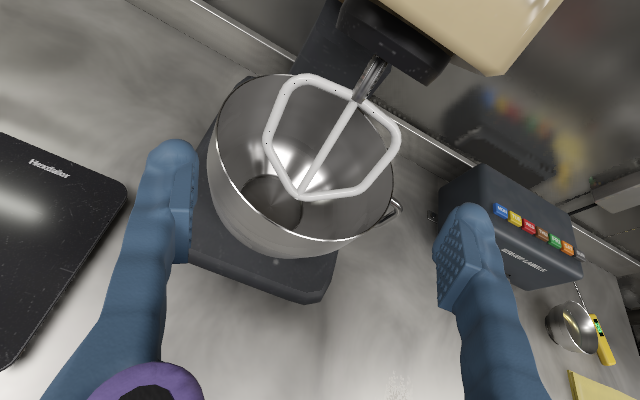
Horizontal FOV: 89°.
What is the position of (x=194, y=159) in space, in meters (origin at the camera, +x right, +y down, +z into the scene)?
(-0.045, -0.014, 0.116)

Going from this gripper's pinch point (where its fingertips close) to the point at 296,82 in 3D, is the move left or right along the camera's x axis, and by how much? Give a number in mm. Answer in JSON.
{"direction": "left", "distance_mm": 21}

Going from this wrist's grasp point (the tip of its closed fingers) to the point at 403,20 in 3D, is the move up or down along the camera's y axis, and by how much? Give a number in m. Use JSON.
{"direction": "up", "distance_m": 0.109}

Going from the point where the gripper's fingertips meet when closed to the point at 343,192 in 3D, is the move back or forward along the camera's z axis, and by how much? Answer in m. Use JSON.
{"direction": "forward", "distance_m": 0.175}

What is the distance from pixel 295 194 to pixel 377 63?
5.29 inches

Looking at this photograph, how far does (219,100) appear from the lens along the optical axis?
1.804 feet

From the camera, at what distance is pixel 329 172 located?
0.467 m

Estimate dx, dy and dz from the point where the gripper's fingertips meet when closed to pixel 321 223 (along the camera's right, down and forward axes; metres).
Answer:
(0.000, 0.032, 0.311)

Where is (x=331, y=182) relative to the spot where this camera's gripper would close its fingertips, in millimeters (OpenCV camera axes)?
(14, -25, 331)

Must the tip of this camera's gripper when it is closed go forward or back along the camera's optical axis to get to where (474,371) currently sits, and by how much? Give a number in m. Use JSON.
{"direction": "back", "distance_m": 0.052}

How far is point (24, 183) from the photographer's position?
0.360 metres

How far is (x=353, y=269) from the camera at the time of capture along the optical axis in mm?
524

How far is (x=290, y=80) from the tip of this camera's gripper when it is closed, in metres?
0.158

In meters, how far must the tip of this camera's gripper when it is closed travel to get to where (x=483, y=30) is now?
0.140

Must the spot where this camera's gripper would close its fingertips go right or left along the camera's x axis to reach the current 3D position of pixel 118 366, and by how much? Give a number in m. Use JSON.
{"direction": "left", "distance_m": 0.037}

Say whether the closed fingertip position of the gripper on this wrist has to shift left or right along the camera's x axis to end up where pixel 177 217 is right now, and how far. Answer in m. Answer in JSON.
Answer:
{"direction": "left", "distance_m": 0.043}

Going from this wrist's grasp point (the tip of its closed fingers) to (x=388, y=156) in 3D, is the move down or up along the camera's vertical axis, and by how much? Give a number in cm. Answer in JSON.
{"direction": "up", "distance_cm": 3.9}

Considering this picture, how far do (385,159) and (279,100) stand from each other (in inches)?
4.17

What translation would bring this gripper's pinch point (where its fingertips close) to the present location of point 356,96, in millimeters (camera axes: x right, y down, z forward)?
(27, -84, 127)

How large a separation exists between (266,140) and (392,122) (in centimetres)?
10.9
